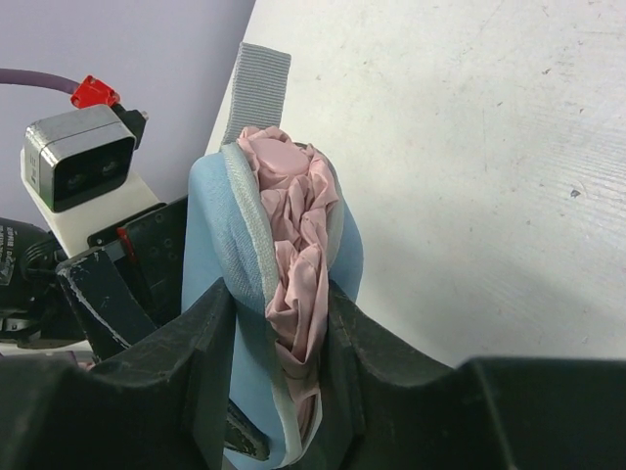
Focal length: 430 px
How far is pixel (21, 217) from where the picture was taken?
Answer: Roughly 612 millimetres.
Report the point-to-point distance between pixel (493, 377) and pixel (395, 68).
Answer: approx 398 millimetres
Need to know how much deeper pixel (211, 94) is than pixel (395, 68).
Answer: Around 300 millimetres, I think.
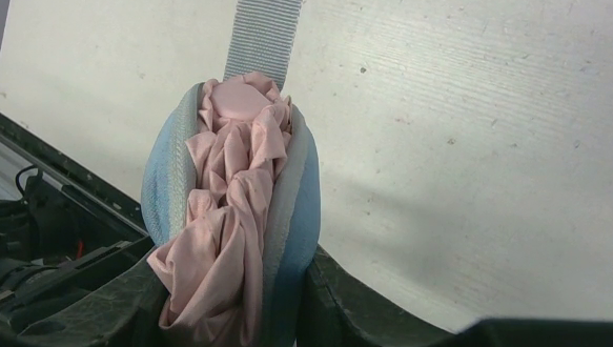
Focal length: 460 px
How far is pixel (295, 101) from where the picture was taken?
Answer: Roughly 427 millimetres.
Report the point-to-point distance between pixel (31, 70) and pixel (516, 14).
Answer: approx 582 millimetres
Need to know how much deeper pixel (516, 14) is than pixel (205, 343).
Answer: Around 255 millimetres, I think.
